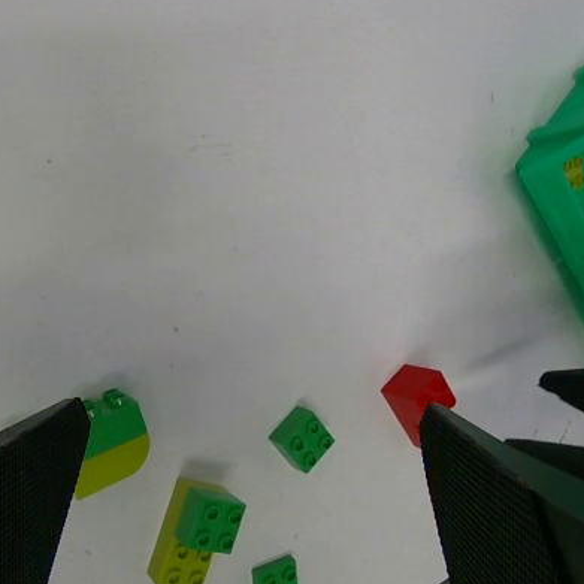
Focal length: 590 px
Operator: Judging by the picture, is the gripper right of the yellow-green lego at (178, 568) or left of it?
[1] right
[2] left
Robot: 1
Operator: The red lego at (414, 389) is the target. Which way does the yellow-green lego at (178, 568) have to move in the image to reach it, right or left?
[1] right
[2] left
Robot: 1
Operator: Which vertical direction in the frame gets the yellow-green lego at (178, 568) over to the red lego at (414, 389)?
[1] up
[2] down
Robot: 1
